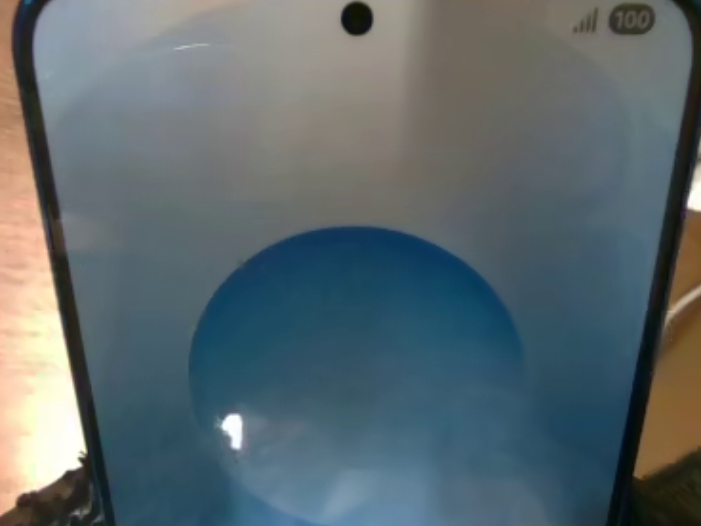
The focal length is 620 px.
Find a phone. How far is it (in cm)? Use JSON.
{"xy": [364, 151], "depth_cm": 7.4}
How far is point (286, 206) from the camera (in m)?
0.076
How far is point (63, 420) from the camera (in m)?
0.287
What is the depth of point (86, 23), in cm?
6.9
